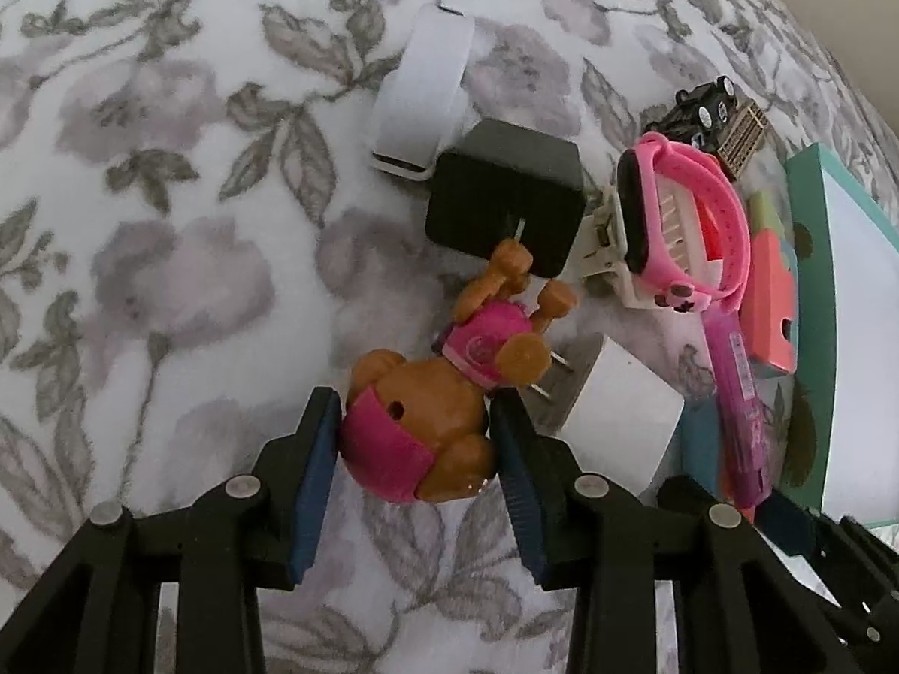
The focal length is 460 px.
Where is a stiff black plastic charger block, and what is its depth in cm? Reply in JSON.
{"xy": [507, 174], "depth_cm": 12.5}
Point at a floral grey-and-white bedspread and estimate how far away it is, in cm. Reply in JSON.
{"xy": [105, 222], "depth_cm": 13.6}
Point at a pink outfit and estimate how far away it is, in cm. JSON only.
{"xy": [389, 463], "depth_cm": 10.5}
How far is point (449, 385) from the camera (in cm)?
11.5
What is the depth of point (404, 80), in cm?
12.8
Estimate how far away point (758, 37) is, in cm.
24.3
